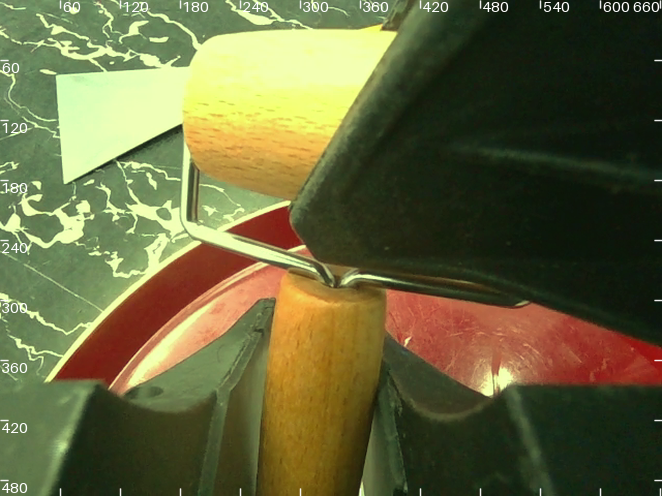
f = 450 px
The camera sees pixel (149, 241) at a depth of 213 millimetres.
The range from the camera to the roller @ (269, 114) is 68 millimetres.
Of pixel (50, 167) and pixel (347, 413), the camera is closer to pixel (347, 413).
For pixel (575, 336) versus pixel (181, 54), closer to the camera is pixel (575, 336).
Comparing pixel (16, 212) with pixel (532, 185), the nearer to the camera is pixel (532, 185).
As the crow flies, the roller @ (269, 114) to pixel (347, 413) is 55 millimetres.
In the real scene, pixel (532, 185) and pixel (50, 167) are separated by 252 millimetres, point to point.
